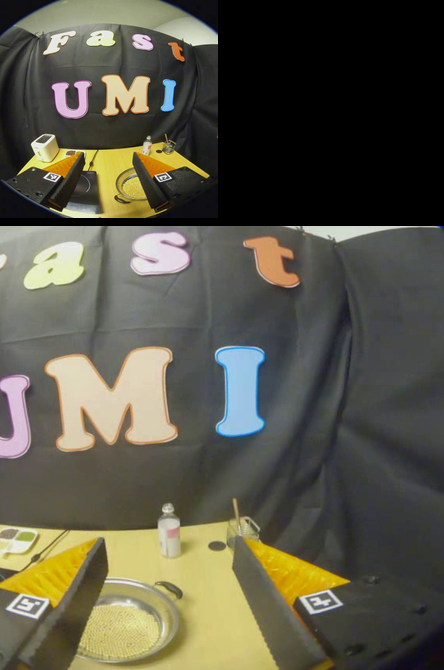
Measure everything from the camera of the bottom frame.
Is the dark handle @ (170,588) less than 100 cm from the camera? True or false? True.
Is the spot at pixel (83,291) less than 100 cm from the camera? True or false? True.
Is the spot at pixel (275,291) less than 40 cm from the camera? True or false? False.
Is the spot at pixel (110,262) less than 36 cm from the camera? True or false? False.
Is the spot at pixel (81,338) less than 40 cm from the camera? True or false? False.
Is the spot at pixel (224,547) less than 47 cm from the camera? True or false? False.
